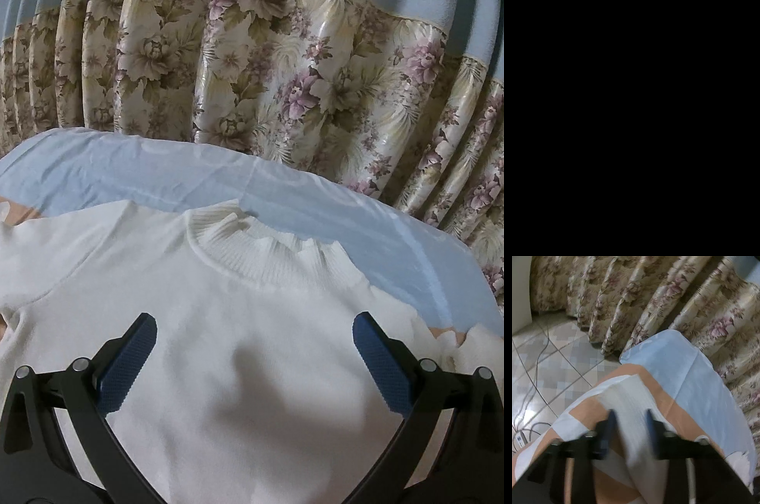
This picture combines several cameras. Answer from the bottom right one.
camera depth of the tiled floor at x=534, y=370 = 22.4 inches
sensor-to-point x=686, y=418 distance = 6.5 inches
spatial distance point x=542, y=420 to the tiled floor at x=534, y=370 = 13.6 inches
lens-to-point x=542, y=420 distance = 19.0 inches
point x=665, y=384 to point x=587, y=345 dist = 33.2 inches
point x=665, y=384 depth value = 6.8 inches
